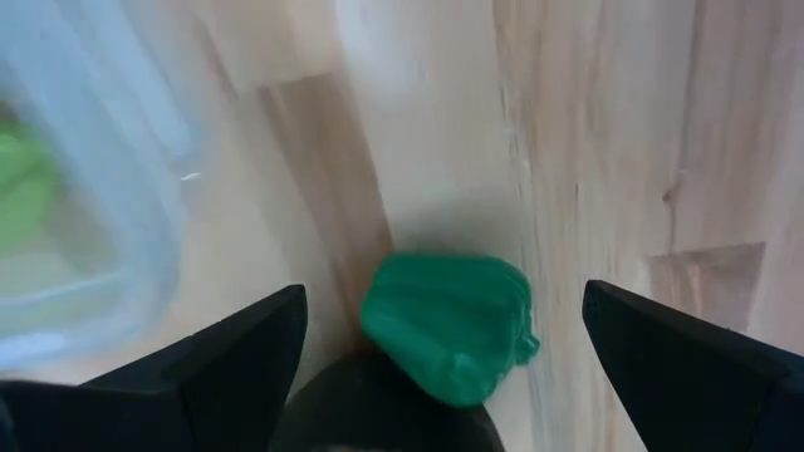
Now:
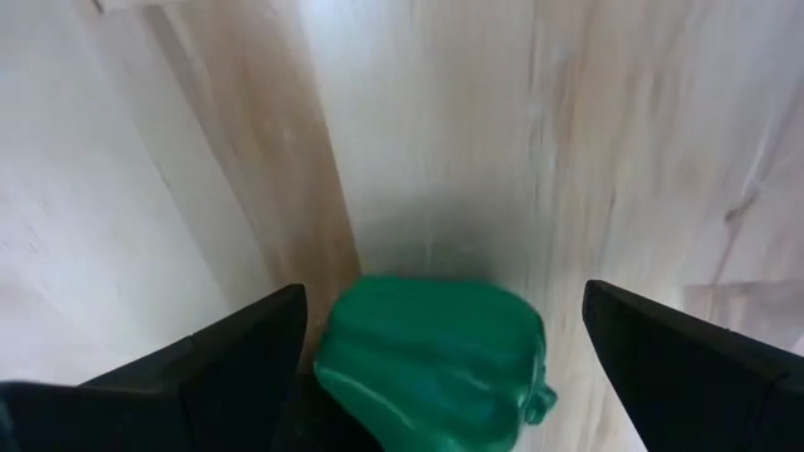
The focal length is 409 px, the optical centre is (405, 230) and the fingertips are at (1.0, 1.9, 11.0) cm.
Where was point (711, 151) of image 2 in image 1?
[639, 149]
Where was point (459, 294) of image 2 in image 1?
[467, 263]
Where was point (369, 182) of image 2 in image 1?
[402, 197]
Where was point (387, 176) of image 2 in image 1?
[413, 189]
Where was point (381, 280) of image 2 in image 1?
[408, 257]
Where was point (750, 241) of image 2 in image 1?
[687, 217]
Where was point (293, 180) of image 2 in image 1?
[348, 197]
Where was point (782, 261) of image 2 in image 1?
[717, 231]
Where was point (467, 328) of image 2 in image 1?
[475, 282]
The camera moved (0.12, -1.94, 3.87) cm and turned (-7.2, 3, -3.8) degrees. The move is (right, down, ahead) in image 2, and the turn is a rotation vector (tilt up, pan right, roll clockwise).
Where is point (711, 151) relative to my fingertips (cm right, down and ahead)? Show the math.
In image 1: (639, 149)
Lens distortion: small
Without the rotation = (639, 149) rotated by (7.2, -3, 3.8) degrees = (624, 112)
Shift in x = 624 − 711 = -87 px
Pixels from centre = 624 − 405 = 219 px
Depth = (focal length × move right − pixels from centre × move ahead) / shift = (409 × 0.12 − 219 × 3.87) / (-87) = (49.08 − 847.53) / (-87) = -798.45 / (-87) = 9.2 cm
Right of the camera = (x − centre x) × depth / focal length = (711 − 405) × 9.2 / 409 = 6.9 cm
Down from the camera = (y − centre y) × depth / focal length = (151 − 230) × 9.2 / 409 = -1.8 cm
From the fingertips = (right, down, depth) − fingertips = (6.9, -1.8, 9.2) − (1.0, 1.9, 11.0) = (5.9, -3.7, -1.8) cm
Between the fingers? no
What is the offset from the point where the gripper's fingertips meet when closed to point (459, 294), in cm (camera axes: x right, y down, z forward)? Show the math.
In image 1: (467, 263)
Lens distortion: small
Without the rotation = (467, 263) rotated by (7.2, -3, 3.8) degrees = (444, 215)
Shift in y = 215 − 294 = -79 px
Pixels from centre = 215 − 230 = -15 px
Depth = (focal length × move down − pixels from centre × move ahead) / shift = (409 × (-1.94) − (-15) × 3.87) / (-79) = (-793.46 − (-58.05)) / (-79) = -735.41 / (-79) = 9.3 cm
Right of the camera = (x − centre x) × depth / focal length = (459 − 405) × 9.3 / 409 = 1.2 cm
Down from the camera = (y − centre y) × depth / focal length = (294 − 230) × 9.3 / 409 = 1.5 cm
From the fingertips = (right, down, depth) − fingertips = (1.2, 1.5, 9.3) − (1.0, 1.9, 11.0) = (0.2, -0.4, -1.7) cm
Between the fingers? yes
